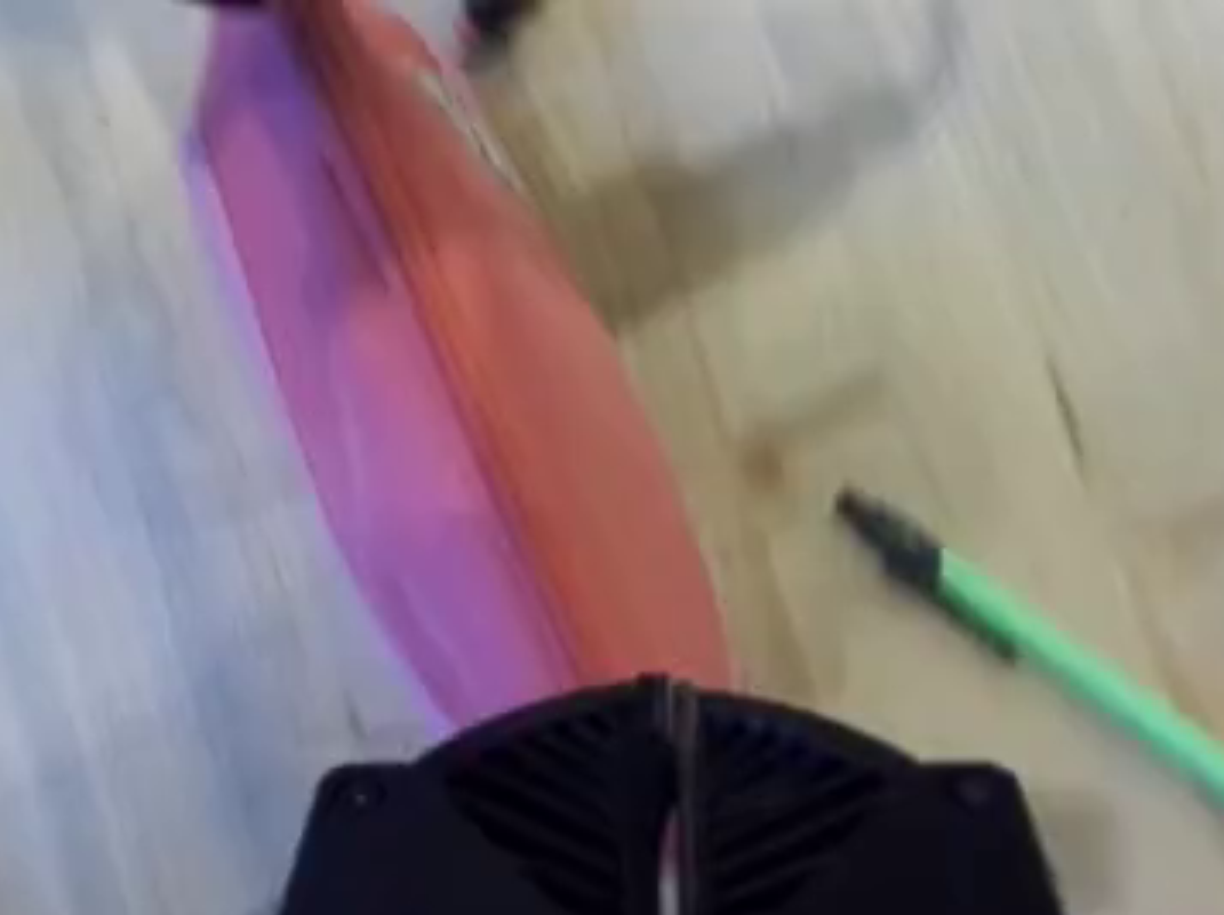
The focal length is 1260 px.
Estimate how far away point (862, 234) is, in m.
0.351
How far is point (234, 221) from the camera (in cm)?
30.9
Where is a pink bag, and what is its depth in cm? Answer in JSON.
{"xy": [481, 447], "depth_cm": 25.8}
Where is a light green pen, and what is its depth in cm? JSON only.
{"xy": [924, 563], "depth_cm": 33.5}
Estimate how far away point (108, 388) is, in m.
0.344
